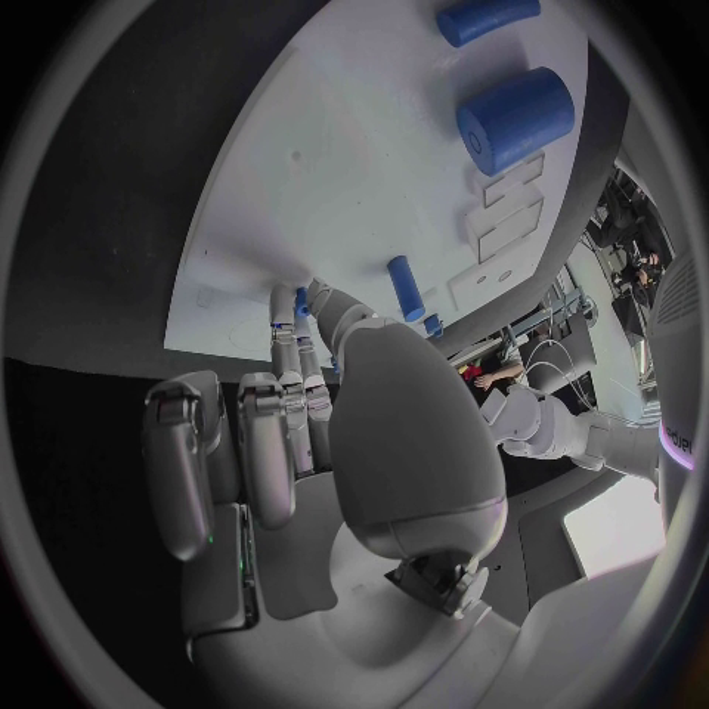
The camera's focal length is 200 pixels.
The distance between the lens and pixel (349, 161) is 2.8 inches.
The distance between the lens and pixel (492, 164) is 2.4 inches.
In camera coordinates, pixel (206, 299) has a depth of 4.9 inches.
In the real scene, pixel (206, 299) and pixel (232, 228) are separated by 2.8 inches, point to point.
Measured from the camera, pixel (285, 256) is 4.2 inches away.
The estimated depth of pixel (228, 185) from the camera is 2.4 inches.
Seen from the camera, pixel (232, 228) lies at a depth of 3.1 inches.
